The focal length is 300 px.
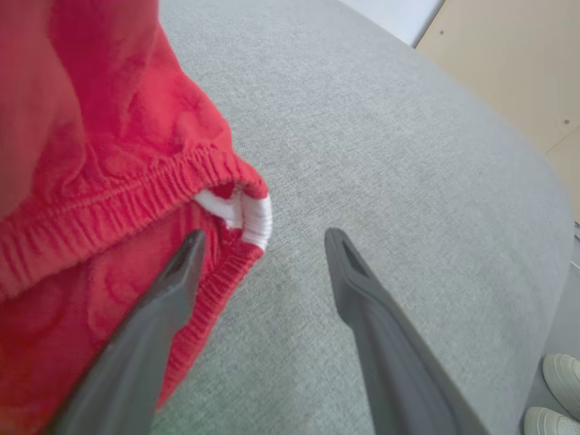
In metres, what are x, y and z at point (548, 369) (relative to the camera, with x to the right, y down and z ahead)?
(0.505, 0.297, 0.575)

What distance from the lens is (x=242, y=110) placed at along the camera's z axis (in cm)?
17.2

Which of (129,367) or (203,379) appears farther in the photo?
(203,379)

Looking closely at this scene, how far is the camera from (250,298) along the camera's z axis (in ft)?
0.371

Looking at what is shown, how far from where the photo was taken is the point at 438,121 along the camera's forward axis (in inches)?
11.33

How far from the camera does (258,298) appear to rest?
115mm

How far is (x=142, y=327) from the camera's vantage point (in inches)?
2.53

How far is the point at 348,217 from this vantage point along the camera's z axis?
0.163 metres

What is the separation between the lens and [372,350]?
0.228 ft

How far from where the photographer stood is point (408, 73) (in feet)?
1.095

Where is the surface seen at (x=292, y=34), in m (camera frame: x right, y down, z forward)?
(0.002, -0.168, 0.272)

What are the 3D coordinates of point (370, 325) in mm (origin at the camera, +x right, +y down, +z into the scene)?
(20, 27, 73)

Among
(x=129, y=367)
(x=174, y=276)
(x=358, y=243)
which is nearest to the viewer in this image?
(x=129, y=367)

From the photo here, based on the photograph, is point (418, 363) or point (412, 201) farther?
point (412, 201)

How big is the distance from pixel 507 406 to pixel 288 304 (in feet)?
0.437

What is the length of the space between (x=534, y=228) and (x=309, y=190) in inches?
9.04

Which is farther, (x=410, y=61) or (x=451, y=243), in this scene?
(x=410, y=61)

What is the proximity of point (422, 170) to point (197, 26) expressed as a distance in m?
0.197

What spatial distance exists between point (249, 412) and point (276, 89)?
0.186 m

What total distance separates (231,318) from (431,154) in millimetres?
210

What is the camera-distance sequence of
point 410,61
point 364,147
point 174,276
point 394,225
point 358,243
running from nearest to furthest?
point 174,276 → point 358,243 → point 394,225 → point 364,147 → point 410,61

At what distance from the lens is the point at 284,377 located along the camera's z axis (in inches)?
4.13

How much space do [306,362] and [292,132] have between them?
128mm
